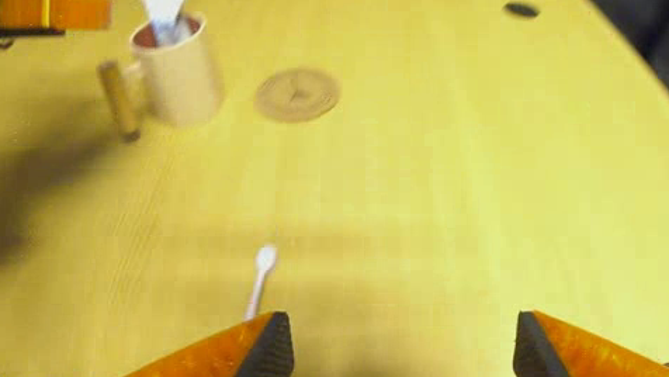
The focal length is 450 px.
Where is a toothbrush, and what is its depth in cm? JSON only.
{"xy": [262, 272], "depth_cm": 30.6}
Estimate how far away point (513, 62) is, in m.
0.514
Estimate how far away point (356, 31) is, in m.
0.557
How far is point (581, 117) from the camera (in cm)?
44.5
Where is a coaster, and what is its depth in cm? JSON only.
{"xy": [297, 93], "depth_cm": 46.6}
